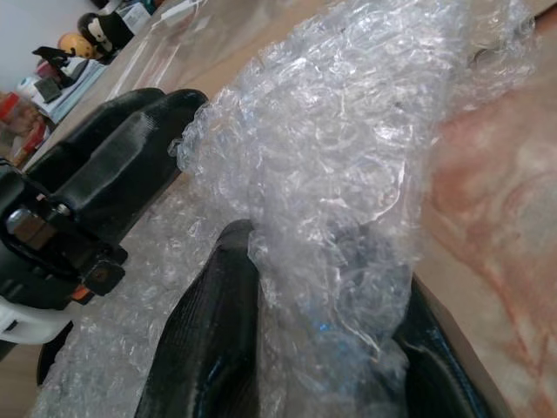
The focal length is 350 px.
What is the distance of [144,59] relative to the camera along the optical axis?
47.3 centimetres

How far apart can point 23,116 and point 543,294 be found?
49.45 inches

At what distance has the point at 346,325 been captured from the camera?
2.40 inches

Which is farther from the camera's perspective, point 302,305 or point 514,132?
point 514,132

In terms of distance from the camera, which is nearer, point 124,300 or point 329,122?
point 329,122

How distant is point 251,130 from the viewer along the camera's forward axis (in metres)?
0.097

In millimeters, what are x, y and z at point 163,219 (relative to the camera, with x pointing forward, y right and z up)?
(131, -42, -5)

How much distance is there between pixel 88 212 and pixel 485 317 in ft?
0.413

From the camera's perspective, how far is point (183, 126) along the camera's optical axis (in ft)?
0.381

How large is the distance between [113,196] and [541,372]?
132mm

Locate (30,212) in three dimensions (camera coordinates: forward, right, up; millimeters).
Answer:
(102, -71, -2)

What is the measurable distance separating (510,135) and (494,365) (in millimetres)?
78

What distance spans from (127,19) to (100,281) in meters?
1.082

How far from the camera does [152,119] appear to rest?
112 mm

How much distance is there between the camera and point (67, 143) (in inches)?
5.81

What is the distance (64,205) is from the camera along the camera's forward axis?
108 millimetres

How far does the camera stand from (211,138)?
4.35 inches

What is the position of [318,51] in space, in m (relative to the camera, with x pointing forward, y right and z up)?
(0.097, 0.012, 0.042)

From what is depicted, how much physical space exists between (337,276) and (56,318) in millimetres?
101

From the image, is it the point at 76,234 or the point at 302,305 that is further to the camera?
the point at 76,234

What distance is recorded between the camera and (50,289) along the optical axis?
0.112 meters
